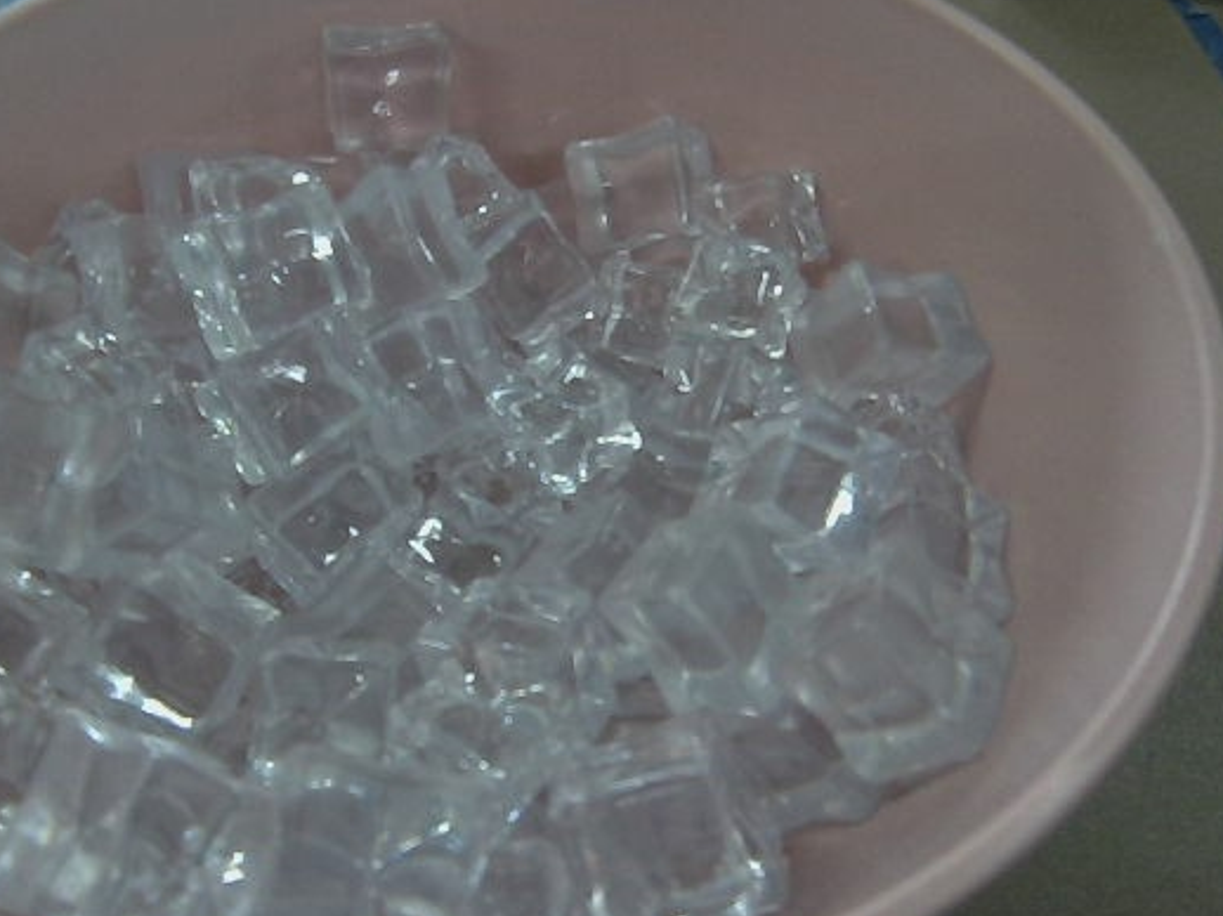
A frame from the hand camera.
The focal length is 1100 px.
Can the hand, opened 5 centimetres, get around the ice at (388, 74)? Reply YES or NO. YES
